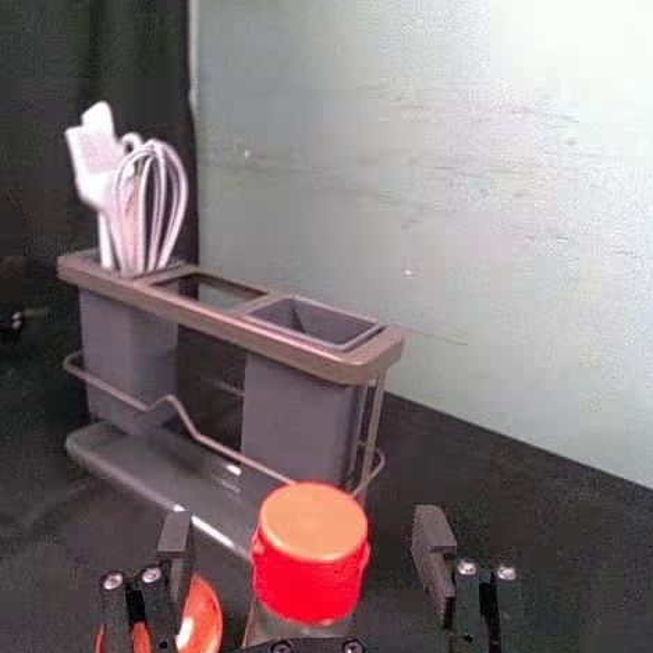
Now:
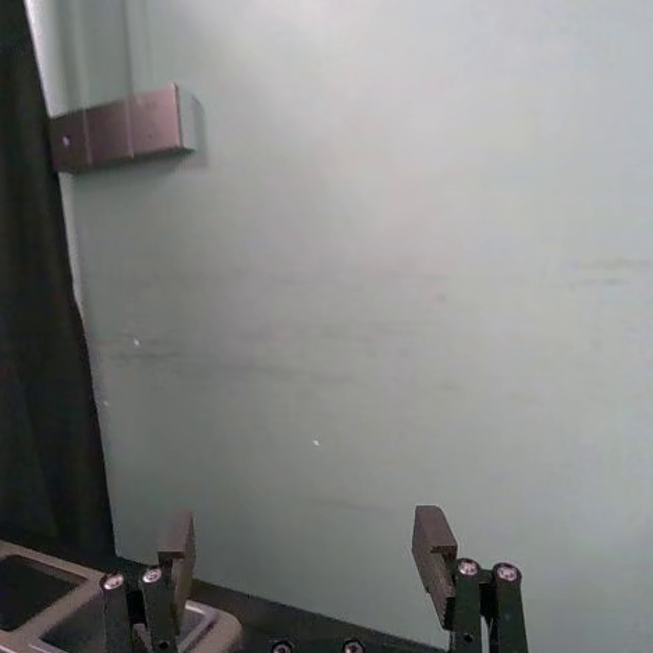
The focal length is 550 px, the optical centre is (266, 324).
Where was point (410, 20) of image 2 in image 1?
out of view
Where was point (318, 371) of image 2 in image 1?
[425, 203]
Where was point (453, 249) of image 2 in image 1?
[601, 91]
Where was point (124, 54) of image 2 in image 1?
out of view
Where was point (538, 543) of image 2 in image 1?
[601, 392]
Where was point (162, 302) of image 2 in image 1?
[278, 116]
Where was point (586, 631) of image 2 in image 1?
[623, 471]
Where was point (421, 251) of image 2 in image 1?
[565, 89]
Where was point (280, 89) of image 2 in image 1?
out of view
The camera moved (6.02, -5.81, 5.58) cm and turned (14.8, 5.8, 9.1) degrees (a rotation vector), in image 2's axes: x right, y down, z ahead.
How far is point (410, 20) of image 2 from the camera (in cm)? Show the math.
Match in image 1: out of view, so can't triangulate
Depth by eye: about 64.0 cm
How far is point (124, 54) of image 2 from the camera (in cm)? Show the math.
Match in image 1: out of view, so can't triangulate
Depth by eye: about 83.9 cm
